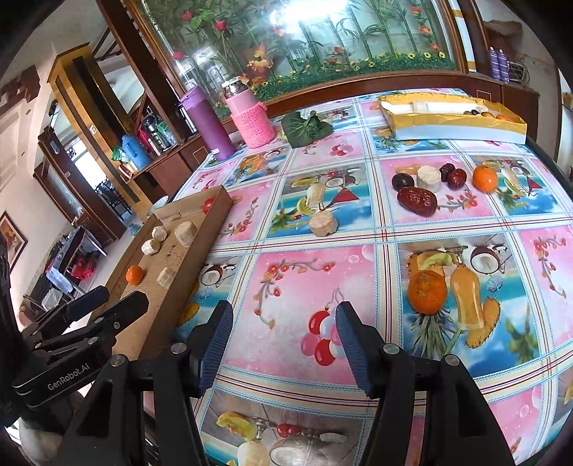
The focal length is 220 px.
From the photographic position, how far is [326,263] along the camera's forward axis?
0.205 metres

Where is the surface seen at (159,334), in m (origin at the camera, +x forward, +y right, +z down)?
(0.191, -0.129, 0.091)

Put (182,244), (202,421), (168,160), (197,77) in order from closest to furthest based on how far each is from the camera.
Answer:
(202,421) < (182,244) < (197,77) < (168,160)

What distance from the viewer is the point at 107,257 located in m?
2.764

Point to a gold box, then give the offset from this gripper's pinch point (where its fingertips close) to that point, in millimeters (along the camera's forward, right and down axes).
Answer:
(453, 124), offset (97, 266, -230)

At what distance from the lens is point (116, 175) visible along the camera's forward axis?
171.4 cm

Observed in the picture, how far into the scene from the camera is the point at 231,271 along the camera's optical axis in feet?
0.810

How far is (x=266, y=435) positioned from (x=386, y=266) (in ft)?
0.555

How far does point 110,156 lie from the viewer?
4.972 ft

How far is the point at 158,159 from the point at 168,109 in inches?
16.13

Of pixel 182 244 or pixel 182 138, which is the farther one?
pixel 182 138

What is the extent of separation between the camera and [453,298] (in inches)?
5.15

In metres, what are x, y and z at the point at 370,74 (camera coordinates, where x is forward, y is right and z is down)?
(0.895, 0.498, -0.987)

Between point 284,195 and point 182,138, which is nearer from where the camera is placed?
point 284,195

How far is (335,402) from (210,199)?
1.055 feet

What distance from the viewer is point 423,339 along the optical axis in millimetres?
124

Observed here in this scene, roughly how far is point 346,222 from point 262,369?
167 millimetres

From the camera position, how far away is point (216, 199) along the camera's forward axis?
307mm
